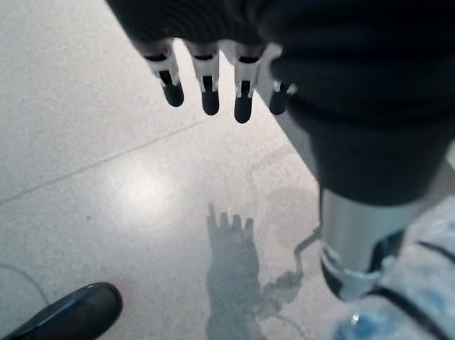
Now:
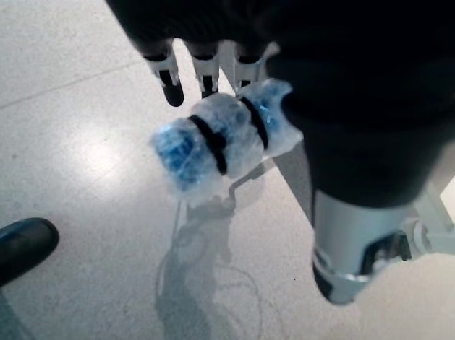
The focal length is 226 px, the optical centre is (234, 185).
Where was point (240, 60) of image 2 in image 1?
on the gripper
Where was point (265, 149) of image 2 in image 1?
moved
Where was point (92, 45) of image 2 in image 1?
[162, 110]
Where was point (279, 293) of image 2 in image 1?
out of view
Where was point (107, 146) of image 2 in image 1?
[172, 205]
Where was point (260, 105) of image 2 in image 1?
moved
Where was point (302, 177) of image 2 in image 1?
hidden
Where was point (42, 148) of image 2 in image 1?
[113, 209]
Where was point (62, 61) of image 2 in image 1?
[136, 126]
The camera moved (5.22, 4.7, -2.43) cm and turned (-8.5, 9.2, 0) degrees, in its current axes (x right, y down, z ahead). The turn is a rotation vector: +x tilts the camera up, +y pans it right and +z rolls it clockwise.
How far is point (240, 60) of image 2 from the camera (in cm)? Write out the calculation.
Match in image 1: it moves with the camera, so can't triangulate
Estimated depth ≈ 14.0 cm
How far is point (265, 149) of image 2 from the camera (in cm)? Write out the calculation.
Match in image 1: it moved, so can't triangulate
Estimated depth ≈ 13.2 cm
